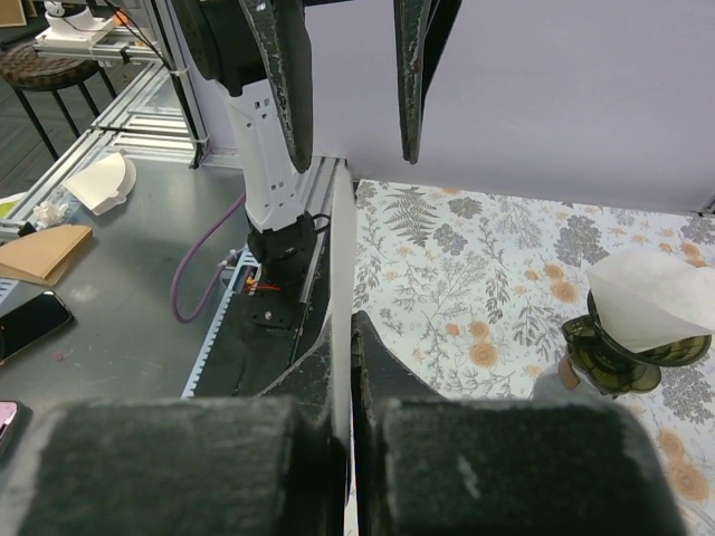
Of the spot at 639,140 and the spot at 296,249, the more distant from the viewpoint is the spot at 639,140.
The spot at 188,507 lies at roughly 1.2in from the camera.
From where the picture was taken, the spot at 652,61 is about 26.1in away.
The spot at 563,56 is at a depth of 26.7in.
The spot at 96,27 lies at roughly 46.5in from the camera.
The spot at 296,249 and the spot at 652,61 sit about 24.1in from each other.
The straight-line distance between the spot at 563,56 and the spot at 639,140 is 8.7in.
